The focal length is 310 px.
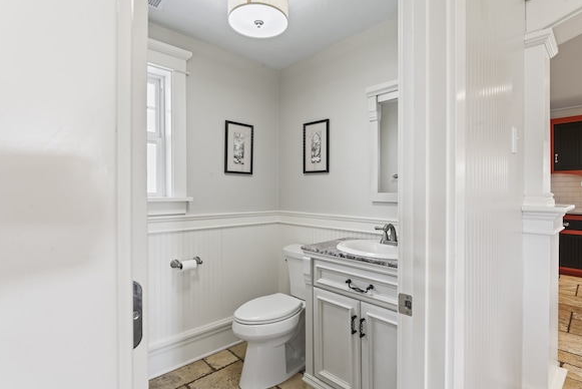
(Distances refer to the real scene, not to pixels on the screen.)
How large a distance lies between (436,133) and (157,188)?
2007mm

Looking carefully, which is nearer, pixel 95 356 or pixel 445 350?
pixel 95 356

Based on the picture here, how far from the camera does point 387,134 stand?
2.20 metres

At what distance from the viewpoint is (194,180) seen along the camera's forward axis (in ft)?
7.74

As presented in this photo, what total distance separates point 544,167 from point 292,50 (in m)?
1.95

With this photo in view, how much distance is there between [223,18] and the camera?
6.86ft

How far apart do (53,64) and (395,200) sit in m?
2.04

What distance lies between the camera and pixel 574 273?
4268mm

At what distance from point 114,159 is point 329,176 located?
229cm

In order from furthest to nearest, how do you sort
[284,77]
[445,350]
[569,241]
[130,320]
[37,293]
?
[569,241]
[284,77]
[445,350]
[130,320]
[37,293]

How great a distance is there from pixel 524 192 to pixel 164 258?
2.26 metres

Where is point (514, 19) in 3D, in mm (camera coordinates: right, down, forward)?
(1036, -810, 1391)

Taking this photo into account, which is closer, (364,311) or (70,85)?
(70,85)

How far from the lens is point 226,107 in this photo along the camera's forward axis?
2.55m

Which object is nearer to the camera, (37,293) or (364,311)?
(37,293)

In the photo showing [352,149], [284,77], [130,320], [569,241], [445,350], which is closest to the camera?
[130,320]

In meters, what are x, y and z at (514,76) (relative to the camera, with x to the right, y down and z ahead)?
(1.07, -0.56, 1.43)

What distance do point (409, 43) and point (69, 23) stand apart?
31.5 inches

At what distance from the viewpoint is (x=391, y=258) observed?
60.5 inches

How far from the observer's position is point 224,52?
8.31 feet

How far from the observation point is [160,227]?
214 cm

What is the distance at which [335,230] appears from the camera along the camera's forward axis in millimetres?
2458

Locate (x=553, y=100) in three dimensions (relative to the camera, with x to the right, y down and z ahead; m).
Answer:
(3.72, -1.33, 4.24)
